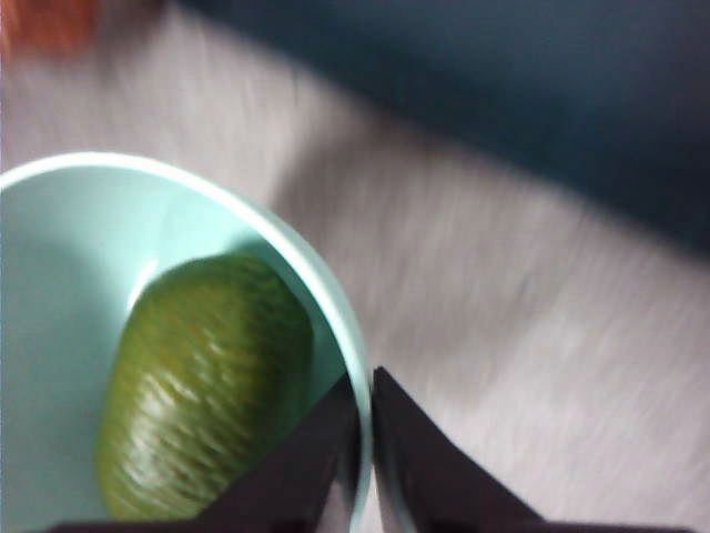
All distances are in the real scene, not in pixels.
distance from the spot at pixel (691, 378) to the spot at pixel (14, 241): 209 mm.
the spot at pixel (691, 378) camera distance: 169 mm.
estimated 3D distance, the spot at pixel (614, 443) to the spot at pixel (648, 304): 50 mm.
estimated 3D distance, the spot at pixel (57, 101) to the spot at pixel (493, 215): 219 mm.
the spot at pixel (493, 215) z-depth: 186 mm.
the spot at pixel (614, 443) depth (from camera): 177 mm.
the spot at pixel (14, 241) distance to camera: 131 mm.
